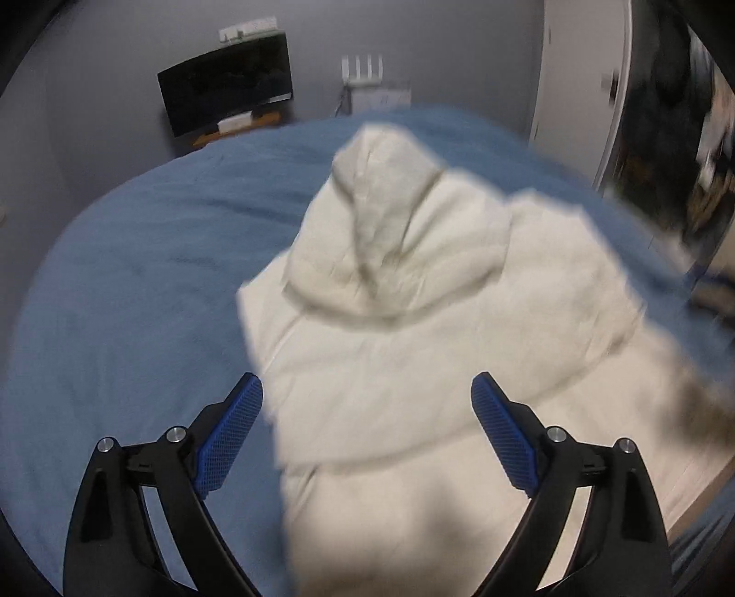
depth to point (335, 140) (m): 0.652
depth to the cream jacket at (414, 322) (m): 0.264
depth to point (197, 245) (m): 0.404
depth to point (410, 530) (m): 0.158
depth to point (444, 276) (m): 0.276
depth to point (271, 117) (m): 1.195
